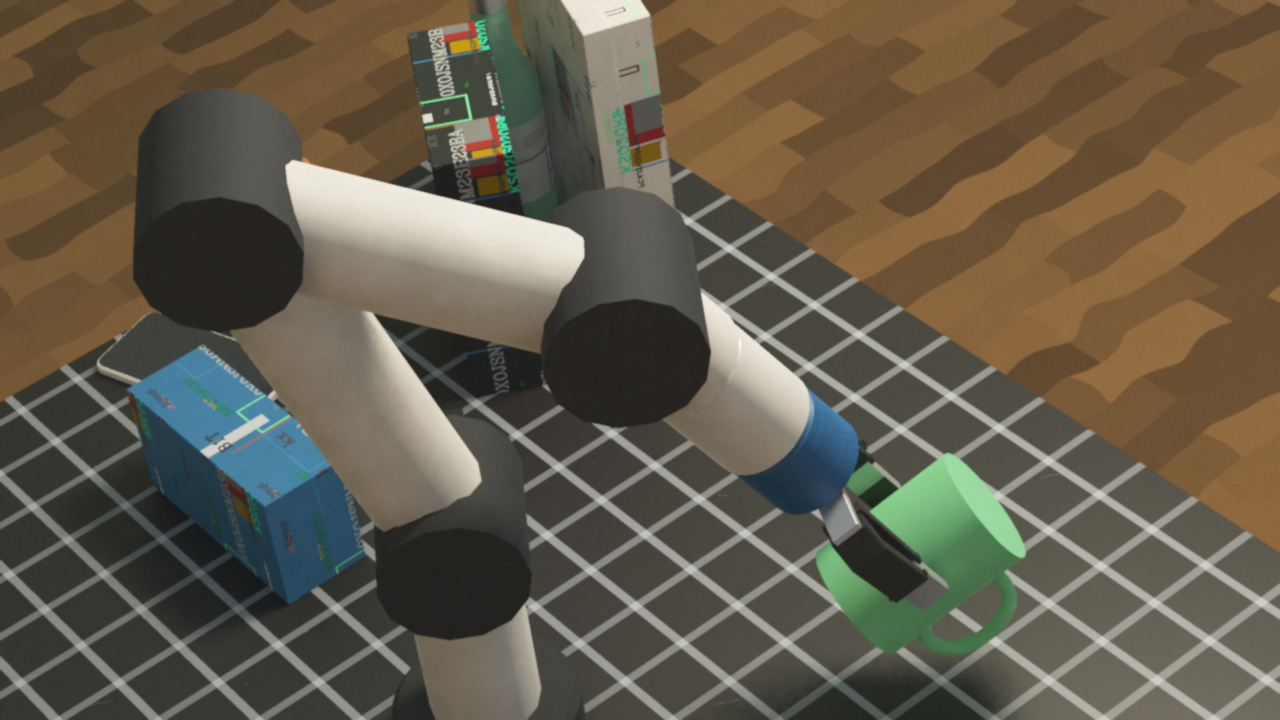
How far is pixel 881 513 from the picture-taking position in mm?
2031

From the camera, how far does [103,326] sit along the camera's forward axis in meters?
3.79

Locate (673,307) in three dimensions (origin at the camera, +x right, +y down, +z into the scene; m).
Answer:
(0.019, -0.030, 1.780)

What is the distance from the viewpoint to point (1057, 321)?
141.94 inches

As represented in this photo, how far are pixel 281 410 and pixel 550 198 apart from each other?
14.30 inches

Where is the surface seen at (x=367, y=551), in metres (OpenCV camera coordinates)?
(-0.198, 0.139, 2.266)

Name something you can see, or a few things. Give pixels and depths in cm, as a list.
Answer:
- mug [943,542]: 200.2 cm

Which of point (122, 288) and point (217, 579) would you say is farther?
point (122, 288)

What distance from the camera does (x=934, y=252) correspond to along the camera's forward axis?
372.4 centimetres

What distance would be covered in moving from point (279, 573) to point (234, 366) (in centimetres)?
26.6

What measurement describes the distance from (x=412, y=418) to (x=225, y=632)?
38.8 cm

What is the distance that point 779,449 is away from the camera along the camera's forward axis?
6.245 feet

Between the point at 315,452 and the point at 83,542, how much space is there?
0.22 meters

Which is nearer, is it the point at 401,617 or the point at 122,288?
the point at 401,617

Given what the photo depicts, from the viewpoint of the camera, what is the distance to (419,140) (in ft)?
13.14

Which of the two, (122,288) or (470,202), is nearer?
(470,202)

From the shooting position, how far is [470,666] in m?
2.02

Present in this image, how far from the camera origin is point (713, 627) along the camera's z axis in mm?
2171
